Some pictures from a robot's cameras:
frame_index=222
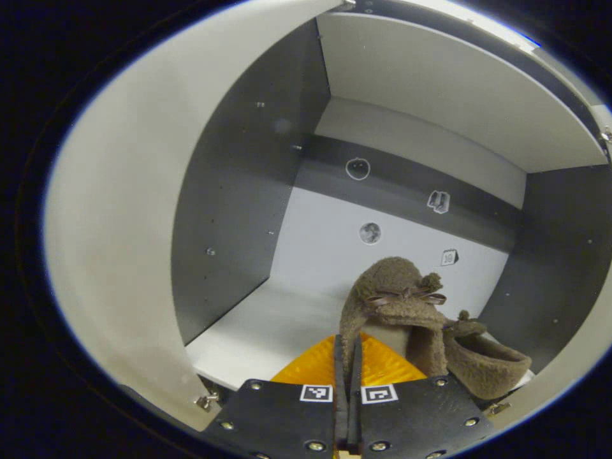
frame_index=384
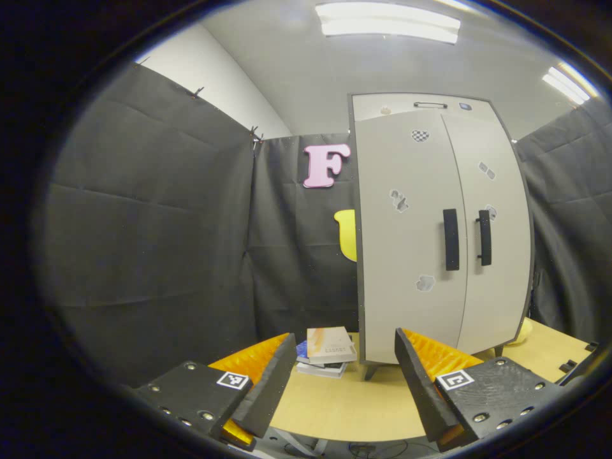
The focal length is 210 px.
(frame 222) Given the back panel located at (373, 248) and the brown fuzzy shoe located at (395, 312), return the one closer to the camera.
The brown fuzzy shoe
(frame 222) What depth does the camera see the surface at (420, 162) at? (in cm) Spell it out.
Thirty-four centimetres
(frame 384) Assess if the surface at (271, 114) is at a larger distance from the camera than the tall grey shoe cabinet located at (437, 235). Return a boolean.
True
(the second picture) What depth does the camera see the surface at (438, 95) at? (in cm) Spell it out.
Forty-seven centimetres
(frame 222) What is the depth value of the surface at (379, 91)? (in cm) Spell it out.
Twenty-eight centimetres
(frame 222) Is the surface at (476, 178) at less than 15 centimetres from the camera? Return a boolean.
False
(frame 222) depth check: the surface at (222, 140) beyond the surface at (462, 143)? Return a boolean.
False
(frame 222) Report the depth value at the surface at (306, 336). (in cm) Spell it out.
Twenty-six centimetres
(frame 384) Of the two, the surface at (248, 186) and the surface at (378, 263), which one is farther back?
The surface at (248, 186)
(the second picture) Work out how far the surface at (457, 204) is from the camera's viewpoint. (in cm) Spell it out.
Thirty-eight centimetres
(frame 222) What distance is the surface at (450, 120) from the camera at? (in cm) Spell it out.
Twenty-eight centimetres
